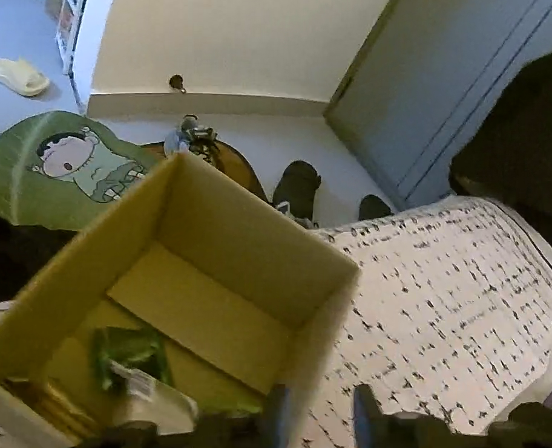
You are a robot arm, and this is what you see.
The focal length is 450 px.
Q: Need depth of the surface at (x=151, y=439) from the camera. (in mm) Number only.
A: 86
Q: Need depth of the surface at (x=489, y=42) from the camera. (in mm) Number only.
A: 1148
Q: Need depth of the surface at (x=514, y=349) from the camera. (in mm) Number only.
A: 436
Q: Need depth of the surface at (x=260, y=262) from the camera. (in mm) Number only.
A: 325
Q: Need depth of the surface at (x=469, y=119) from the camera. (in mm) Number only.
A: 1234
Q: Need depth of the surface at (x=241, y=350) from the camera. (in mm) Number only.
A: 320
